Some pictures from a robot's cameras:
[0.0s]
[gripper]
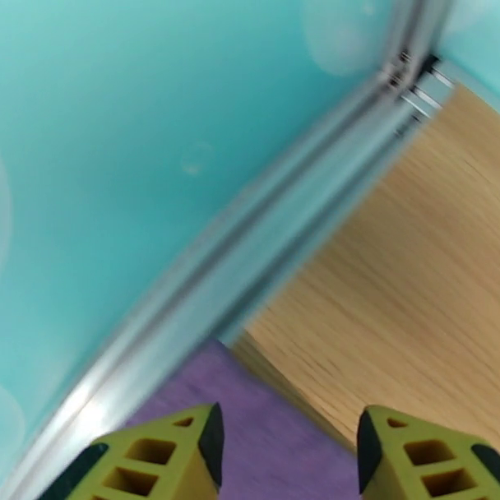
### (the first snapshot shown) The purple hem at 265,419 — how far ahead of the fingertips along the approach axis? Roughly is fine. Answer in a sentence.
Along the gripper's pointing direction, the purple hem at 265,419 lies ahead of the fingertips by 4 centimeters.

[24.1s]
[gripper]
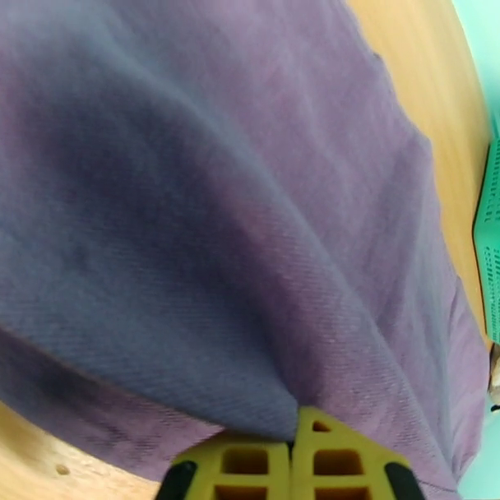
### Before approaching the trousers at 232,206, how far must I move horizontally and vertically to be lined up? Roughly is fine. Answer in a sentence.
To point right at the trousers at 232,206, I need to shift 2 centimeters left and 5 centimeters up.

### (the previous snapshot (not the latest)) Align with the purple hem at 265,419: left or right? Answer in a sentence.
Measured against the claw, the purple hem at 265,419 lies left.

